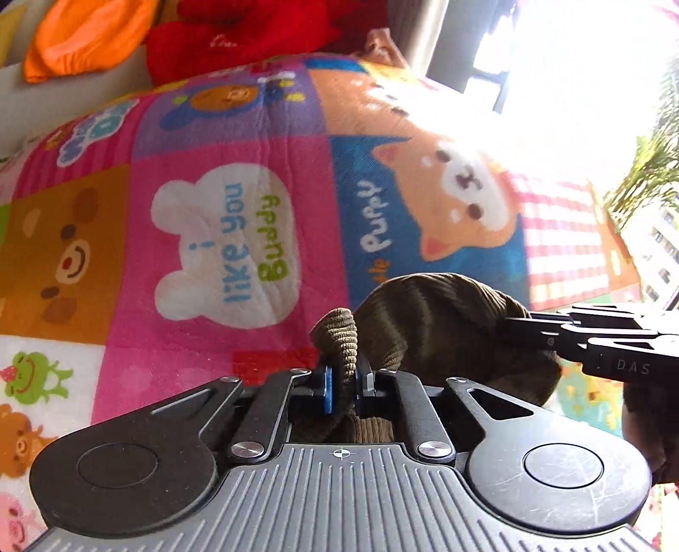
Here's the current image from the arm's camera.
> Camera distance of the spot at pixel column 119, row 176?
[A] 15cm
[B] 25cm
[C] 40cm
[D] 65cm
[B] 25cm
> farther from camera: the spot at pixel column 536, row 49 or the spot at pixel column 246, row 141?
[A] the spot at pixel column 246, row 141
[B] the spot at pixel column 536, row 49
[B] the spot at pixel column 536, row 49
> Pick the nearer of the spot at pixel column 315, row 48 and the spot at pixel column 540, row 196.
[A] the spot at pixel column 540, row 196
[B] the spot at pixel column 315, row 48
[A] the spot at pixel column 540, row 196
